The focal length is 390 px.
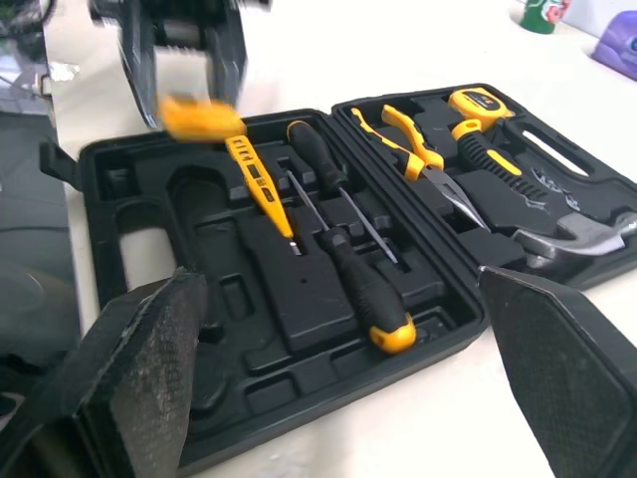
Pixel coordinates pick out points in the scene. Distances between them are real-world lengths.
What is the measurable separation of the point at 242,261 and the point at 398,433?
0.413ft

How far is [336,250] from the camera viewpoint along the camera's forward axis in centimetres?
23.6

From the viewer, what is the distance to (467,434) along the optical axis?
0.616 ft

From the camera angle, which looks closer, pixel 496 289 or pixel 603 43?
pixel 496 289

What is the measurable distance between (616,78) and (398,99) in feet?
1.269

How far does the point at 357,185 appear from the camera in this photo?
0.289 metres

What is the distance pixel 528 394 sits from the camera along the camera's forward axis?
7.8cm

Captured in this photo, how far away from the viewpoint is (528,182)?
0.300 metres

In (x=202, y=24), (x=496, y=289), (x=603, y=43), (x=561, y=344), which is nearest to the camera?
(x=561, y=344)

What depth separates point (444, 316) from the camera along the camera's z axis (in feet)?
0.723

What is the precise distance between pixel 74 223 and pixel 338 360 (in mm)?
188

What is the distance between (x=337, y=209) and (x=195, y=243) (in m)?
0.094

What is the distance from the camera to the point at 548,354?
0.232ft

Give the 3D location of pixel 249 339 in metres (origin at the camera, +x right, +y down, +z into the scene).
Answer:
(-0.035, 0.050, 0.201)

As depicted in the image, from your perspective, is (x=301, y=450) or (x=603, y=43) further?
(x=603, y=43)

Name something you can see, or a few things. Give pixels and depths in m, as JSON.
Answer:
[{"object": "tester pen", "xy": [261, 189], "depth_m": 0.269}]

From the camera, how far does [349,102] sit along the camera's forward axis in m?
0.347

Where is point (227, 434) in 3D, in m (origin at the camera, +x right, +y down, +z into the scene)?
(-0.038, 0.081, 0.162)
